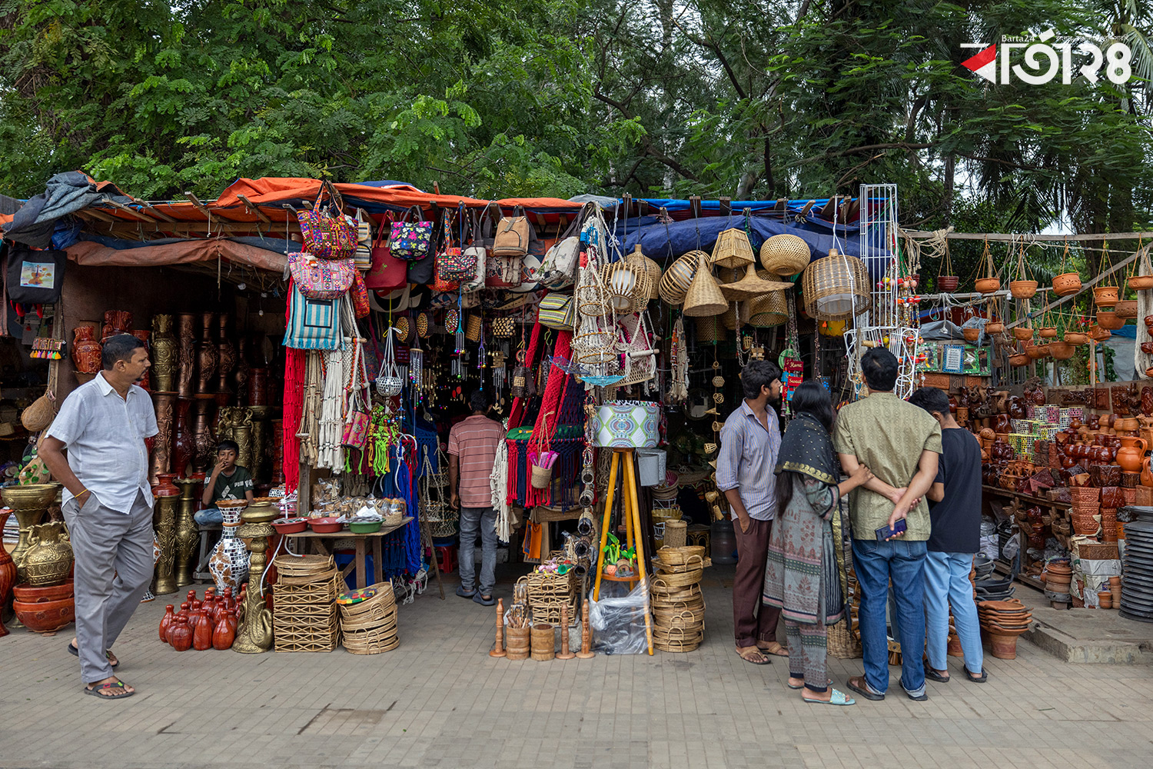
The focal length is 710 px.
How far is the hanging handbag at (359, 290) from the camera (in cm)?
511.7
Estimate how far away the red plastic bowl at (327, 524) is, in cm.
485.2
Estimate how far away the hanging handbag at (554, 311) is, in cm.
501.2
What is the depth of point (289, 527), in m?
4.83
